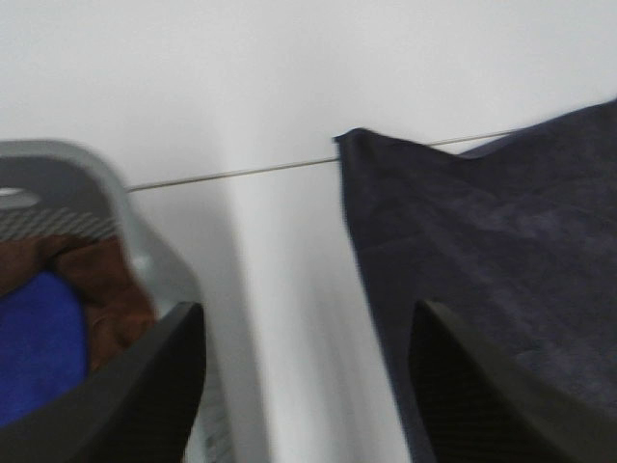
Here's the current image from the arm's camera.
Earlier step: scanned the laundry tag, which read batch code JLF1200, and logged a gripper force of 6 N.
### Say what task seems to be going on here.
sorting laundry

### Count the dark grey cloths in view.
one

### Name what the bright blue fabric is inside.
a grey basket

### distance camera the spot at (332, 112)
about 18.2 inches

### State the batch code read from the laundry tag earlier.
JLF1200

